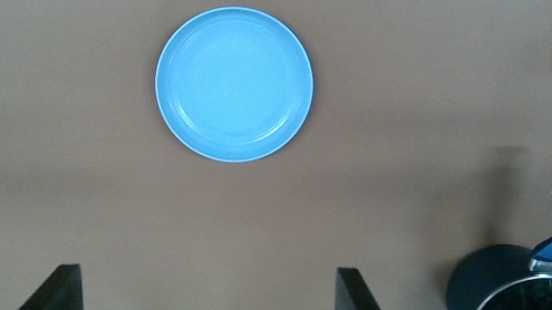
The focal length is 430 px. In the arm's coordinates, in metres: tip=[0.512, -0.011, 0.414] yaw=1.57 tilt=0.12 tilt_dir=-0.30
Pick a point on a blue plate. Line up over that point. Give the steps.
Blue plate: pixel (234, 75)
Spot straight below the gripper: (241, 93)
Offset right in the image ≈ -0.008 m
Offset up in the image ≈ 0.024 m
Image right, in the arm's axes = (cos(yaw), sin(yaw)) = (cos(1.57), sin(1.57)) = (0.001, 1.000)
Image up, in the arm's axes = (-sin(yaw), cos(yaw)) = (-1.000, 0.001)
Move = offset right * image right + offset up * image up = -0.008 * (0.001, 1.000) + 0.024 * (-1.000, 0.001) = (-0.024, -0.008) m
Goal = tip + move = (0.512, -0.011) + (-0.024, -0.008) = (0.488, -0.019) m
Length of the move = sqrt((-0.024)^2 + (-0.008)^2) = 0.025 m
Already lined up (within 0.02 m)? 0.025 >= 0.02, so no
